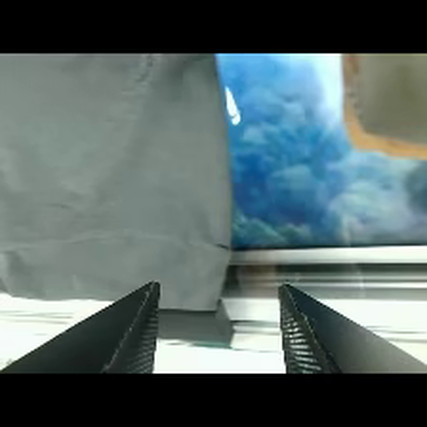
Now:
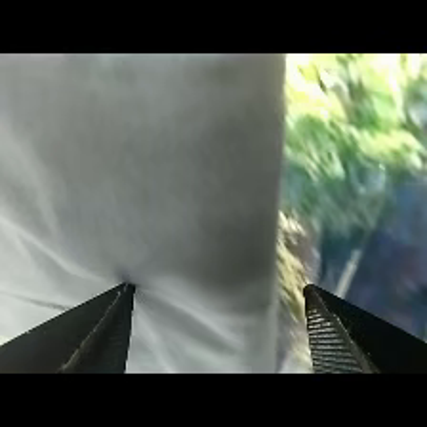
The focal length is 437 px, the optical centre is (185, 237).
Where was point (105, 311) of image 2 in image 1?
on the gripper
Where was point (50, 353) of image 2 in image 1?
on the gripper
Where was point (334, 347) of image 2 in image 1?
on the gripper
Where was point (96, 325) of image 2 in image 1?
on the gripper
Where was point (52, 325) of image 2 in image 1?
on the gripper
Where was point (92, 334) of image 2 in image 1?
on the gripper
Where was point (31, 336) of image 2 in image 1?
on the gripper
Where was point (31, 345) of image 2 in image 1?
on the gripper
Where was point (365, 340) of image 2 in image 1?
on the gripper
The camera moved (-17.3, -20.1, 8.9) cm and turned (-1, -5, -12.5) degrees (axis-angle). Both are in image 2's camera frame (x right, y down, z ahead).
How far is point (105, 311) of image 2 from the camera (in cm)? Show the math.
Same point in image 1: it moves with the camera, so can't triangulate
Depth by eye ≈ 14.8 cm
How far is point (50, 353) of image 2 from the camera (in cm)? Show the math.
Same point in image 1: it moves with the camera, so can't triangulate
Depth by eye ≈ 11.4 cm
